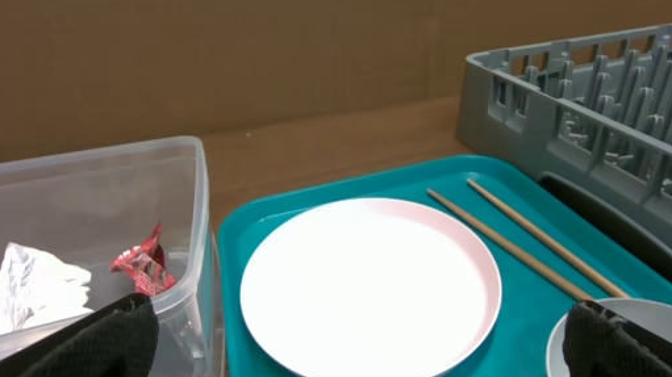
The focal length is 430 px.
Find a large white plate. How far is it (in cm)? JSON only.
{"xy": [371, 283], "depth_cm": 32.4}
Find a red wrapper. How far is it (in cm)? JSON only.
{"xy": [141, 262], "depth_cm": 28.4}
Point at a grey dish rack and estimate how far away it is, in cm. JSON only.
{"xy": [631, 113], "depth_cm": 51.6}
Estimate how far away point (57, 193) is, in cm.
32.4
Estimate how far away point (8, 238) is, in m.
0.329
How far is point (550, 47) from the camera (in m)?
0.552
